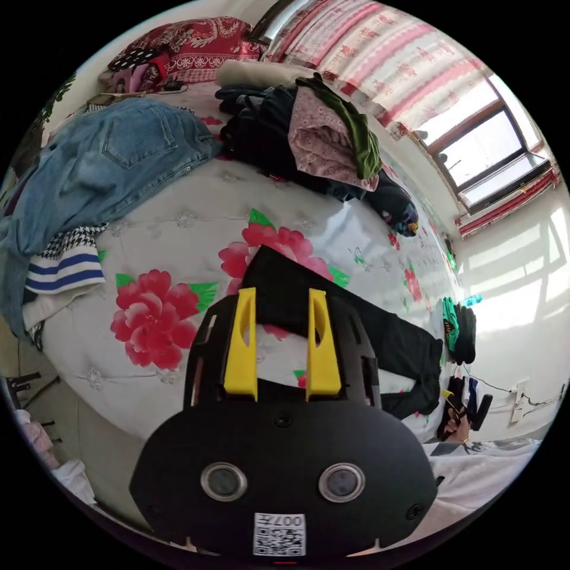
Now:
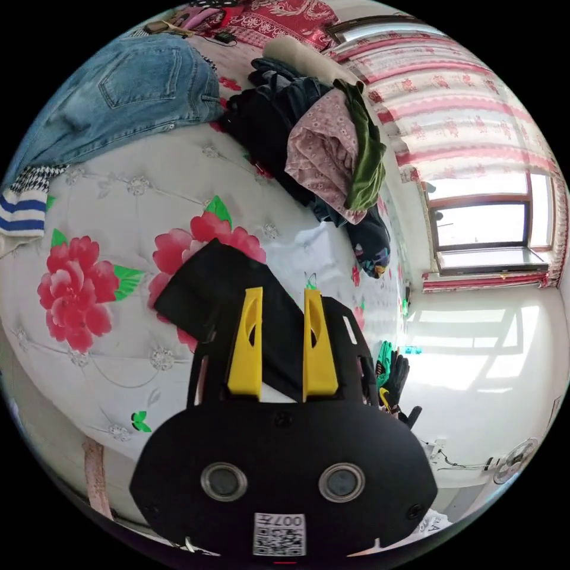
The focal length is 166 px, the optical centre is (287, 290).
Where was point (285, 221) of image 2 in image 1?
[314, 211]
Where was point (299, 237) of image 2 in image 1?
[331, 221]
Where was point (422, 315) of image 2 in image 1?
[470, 262]
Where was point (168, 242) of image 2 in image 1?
[230, 254]
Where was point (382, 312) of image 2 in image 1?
[431, 272]
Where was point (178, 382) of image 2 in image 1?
[272, 372]
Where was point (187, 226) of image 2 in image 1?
[241, 238]
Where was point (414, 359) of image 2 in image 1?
[478, 308]
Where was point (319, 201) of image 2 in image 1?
[335, 184]
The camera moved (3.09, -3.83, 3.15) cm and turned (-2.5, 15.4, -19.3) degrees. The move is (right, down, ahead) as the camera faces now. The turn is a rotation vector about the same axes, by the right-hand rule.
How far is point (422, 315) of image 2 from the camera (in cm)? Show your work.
Match in image 1: (470, 262)
Lens distortion: too large to triangulate
Depth by eye ≈ 156.3 cm
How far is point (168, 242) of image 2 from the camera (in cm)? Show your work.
Match in image 1: (230, 254)
Lens distortion: too large to triangulate
Depth by eye ≈ 17.7 cm
